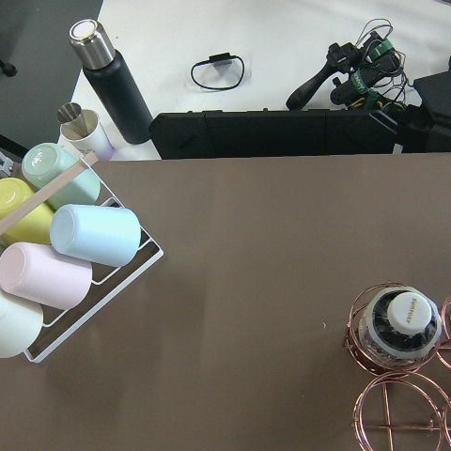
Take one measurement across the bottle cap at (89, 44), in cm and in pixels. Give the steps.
Actual span: about 5.5 cm
Edge pixels: (76, 52), (106, 35)
Span in pixels = sqrt((106 - 76)^2 + (52 - 35)^2) = 34 px
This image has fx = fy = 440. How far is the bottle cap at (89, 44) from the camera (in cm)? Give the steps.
Distance from the camera = focal length * actual span / span in pixels = 440 * 5.5 / 34 = 71.2 cm
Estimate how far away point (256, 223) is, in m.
0.631
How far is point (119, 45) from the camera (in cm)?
100.5
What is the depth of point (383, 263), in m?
0.574
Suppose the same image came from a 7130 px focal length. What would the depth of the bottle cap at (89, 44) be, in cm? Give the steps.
Distance from the camera = focal length * actual span / span in pixels = 7130 * 5.5 / 34 = 1153.4 cm
